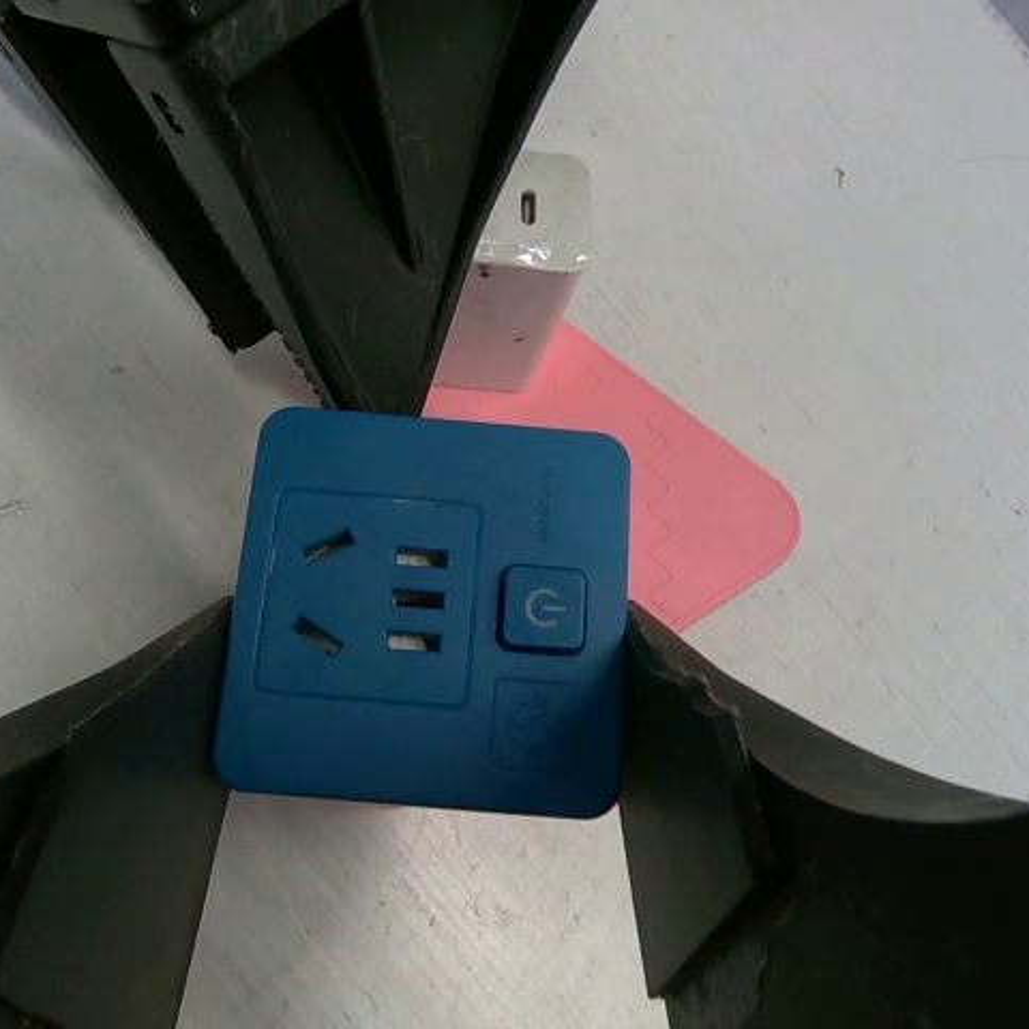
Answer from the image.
Prompt: will need to grip the blue cube socket, how wide is it
Tell me briefly.
Response: About 5.7 cm, judging by the image.

Prompt: Find the depth of the white charger. Tell me briefly.
Response: Somewhere near 15.9 cm.

Prompt: Measure the straight-line distance from the blue cube socket near column 429, row 612 to the white charger near column 530, row 262. Tell me briefly.
Response: About 7.5 cm.

